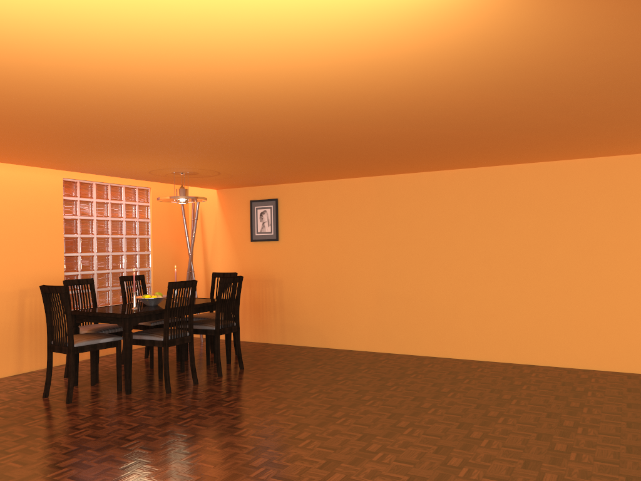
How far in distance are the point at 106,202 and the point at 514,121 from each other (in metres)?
4.07

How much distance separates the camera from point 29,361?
15.8 feet

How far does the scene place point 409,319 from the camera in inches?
207

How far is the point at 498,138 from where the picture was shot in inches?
141

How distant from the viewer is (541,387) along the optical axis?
3.96m

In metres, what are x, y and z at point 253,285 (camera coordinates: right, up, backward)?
(-0.74, -0.50, -6.13)

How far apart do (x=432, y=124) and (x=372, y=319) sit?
8.88 feet

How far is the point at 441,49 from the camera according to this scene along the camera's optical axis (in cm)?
194

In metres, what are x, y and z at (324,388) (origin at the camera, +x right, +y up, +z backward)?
(0.03, -1.08, -4.05)

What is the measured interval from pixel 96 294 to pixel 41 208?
100 cm

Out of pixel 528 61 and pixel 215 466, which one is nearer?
pixel 528 61

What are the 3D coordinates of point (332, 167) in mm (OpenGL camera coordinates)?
(105, 627, -4770)

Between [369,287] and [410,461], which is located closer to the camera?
[410,461]

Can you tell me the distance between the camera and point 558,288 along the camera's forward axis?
461cm

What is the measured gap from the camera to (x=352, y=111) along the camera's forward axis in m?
2.80

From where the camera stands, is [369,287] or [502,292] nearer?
[502,292]

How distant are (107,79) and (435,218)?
351 centimetres

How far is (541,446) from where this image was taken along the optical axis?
281 centimetres

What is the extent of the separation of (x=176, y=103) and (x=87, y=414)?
2.13 m

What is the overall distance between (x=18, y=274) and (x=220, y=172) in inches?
75.5

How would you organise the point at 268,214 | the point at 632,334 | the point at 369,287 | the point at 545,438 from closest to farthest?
the point at 545,438 < the point at 632,334 < the point at 369,287 < the point at 268,214

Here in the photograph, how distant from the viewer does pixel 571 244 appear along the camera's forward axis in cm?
457

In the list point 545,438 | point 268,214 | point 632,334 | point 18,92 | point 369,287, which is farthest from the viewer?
point 268,214
